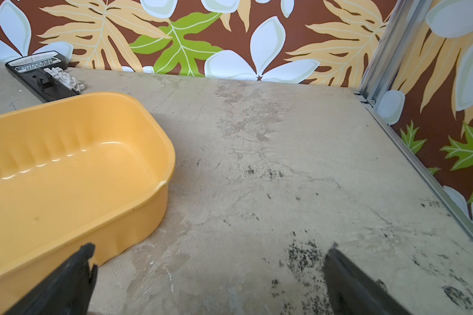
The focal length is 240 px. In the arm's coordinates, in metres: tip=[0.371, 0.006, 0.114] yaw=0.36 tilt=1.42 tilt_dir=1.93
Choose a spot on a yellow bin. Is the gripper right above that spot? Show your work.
Yellow bin: at (15, 174)
Going straight down, the gripper lands: below the image
Gap right in the image ≈ -0.199 m
Gap up in the image ≈ 0.128 m
Image right, in the arm's axes = (cos(yaw), sin(yaw)) = (cos(0.36), sin(0.36)) = (0.936, 0.352)
Image up, in the arm's axes = (-sin(yaw), cos(yaw)) = (-0.352, 0.936)
Move = gap right · image right + gap up · image up = -0.199 · (0.936, 0.352) + 0.128 · (-0.352, 0.936) = (-0.231, 0.050) m
Goal = tip + move = (0.371, 0.006) + (-0.231, 0.050) = (0.140, 0.056) m
Distance to move = √((-0.231)² + 0.050²) = 0.236 m
Lined up (within 0.02 m)? 0.236 ≥ 0.02, so no
